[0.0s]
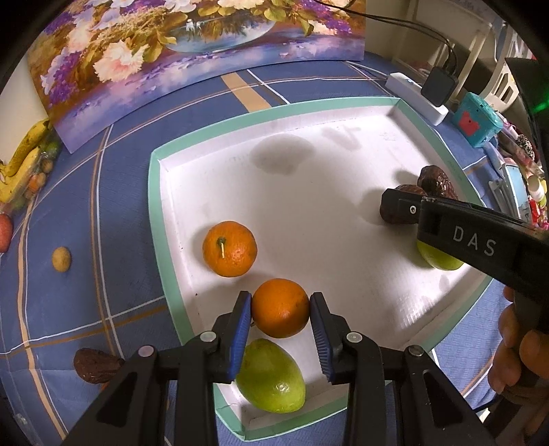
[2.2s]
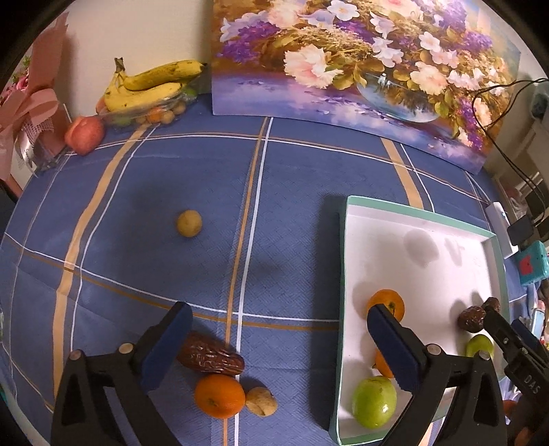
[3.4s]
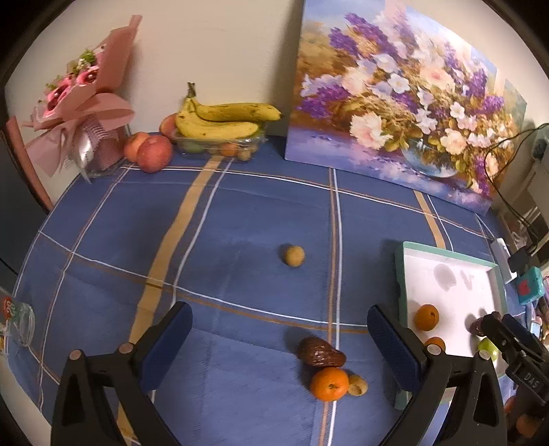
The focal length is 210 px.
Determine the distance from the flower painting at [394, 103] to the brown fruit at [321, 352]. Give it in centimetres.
40.7 centimetres

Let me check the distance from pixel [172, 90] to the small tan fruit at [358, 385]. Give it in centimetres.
62.3 centimetres

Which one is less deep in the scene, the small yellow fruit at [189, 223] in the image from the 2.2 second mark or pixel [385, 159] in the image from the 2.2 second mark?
the small yellow fruit at [189, 223] in the image from the 2.2 second mark

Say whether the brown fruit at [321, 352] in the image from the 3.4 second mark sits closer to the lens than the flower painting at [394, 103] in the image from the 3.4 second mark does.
yes

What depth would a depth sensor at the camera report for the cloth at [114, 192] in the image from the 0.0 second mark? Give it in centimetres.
16.8 centimetres

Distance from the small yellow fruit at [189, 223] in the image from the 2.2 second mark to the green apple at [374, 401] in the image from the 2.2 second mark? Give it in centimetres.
22.2 centimetres

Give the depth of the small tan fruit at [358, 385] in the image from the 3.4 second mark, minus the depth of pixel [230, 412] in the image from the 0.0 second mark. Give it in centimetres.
7.4 centimetres

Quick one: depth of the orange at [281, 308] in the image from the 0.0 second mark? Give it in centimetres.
10.5 centimetres

